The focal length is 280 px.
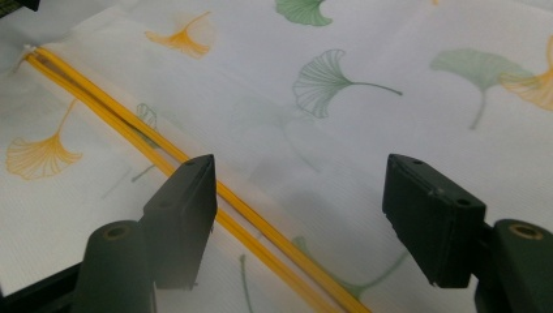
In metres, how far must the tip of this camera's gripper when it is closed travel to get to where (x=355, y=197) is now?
0.04

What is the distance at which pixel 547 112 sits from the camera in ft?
0.48

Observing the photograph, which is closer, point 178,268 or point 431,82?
point 178,268

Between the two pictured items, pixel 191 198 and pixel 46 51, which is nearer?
pixel 191 198

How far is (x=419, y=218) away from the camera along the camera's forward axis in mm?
80

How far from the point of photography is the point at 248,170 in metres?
0.15

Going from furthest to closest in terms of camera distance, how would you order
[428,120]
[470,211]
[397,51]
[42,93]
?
1. [42,93]
2. [397,51]
3. [428,120]
4. [470,211]

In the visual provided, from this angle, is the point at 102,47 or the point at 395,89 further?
the point at 102,47

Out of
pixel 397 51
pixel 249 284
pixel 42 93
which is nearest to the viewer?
pixel 249 284

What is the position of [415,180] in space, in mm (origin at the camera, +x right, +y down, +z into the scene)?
(41, 7, 82)

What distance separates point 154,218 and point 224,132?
0.10m

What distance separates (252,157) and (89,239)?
0.10 metres

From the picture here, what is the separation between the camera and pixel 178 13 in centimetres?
23.5

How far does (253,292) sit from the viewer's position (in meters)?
0.12

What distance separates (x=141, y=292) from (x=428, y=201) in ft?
0.23

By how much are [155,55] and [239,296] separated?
0.588ft

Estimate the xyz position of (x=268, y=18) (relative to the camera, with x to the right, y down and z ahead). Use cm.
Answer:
(-0.6, -10.6, 21.7)

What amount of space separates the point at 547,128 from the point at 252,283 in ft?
0.54

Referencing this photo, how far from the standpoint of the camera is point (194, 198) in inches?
3.11

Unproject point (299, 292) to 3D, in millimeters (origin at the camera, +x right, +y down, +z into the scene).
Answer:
(10, 59, 121)

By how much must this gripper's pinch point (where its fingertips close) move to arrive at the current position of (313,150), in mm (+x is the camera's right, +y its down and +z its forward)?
(12, -10, 42)

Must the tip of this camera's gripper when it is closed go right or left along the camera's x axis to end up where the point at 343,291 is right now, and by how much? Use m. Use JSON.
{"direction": "right", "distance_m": 0.020}

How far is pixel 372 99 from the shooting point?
0.547ft

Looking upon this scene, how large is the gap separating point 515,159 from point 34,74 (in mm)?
322

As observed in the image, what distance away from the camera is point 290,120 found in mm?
166

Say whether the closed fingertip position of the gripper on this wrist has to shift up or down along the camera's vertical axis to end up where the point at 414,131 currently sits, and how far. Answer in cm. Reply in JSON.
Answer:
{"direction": "up", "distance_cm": 2.0}

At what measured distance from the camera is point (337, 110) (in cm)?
16.6
